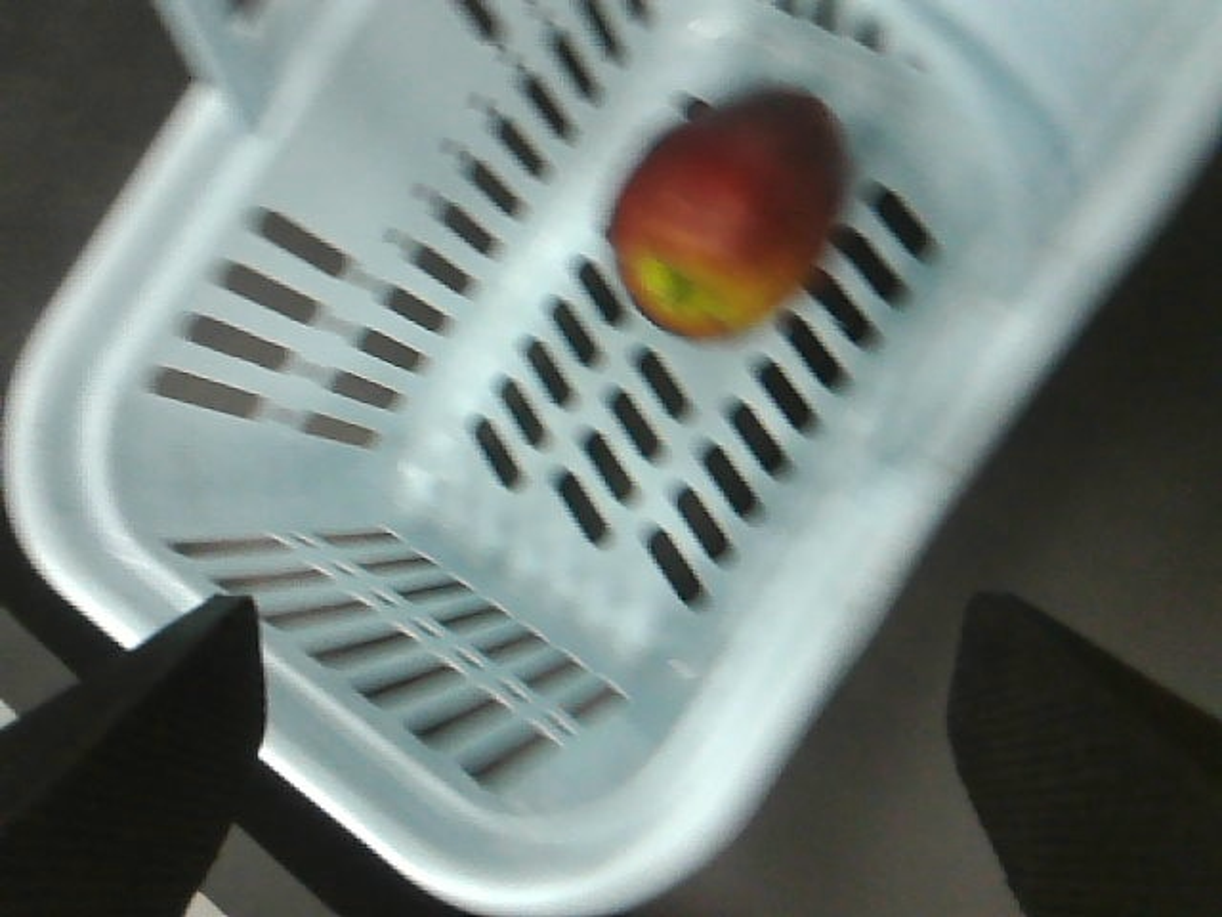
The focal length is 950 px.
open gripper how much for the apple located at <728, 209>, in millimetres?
It's about 83 millimetres across.

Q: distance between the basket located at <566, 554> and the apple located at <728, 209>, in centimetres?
Looks like 13.3 centimetres.

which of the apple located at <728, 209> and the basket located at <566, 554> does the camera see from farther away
My answer is the basket.

